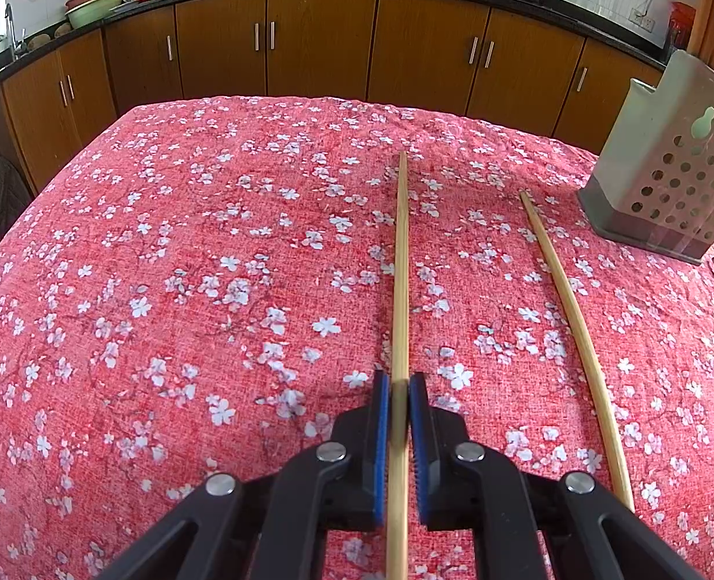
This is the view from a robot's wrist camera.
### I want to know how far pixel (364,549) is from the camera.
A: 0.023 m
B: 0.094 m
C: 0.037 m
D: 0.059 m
B: 0.094 m

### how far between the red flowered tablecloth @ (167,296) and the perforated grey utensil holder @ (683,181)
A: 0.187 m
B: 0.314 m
B: 0.314 m

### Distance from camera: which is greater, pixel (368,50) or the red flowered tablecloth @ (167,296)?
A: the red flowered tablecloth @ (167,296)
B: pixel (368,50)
B: pixel (368,50)

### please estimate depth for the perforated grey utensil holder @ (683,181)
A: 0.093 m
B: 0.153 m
B: 0.153 m

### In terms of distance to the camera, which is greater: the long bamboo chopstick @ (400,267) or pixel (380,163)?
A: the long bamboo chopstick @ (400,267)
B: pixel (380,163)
B: pixel (380,163)

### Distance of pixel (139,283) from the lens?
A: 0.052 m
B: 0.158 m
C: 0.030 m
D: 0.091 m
B: 0.158 m

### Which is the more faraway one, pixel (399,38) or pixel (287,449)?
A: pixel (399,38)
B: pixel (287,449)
A: pixel (399,38)

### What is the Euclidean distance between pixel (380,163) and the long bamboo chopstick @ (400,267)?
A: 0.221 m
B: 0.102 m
B: 0.102 m

